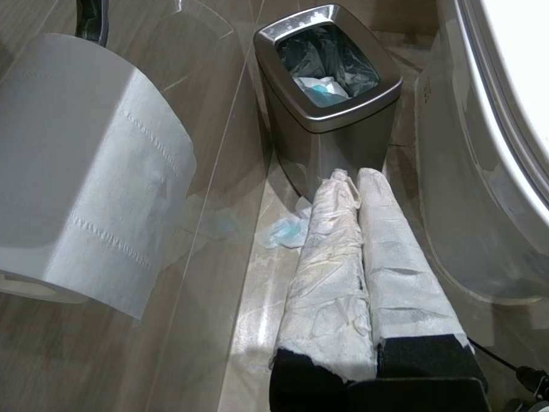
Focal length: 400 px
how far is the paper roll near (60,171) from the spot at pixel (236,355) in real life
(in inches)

24.0in

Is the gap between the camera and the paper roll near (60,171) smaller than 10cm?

No.

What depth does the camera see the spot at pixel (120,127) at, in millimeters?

Approximately 167mm.

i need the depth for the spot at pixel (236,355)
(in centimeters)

I'd estimate 69.6cm.

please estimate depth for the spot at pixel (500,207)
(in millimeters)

I'd estimate 390mm.

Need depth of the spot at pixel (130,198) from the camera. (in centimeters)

17.3cm from the camera.

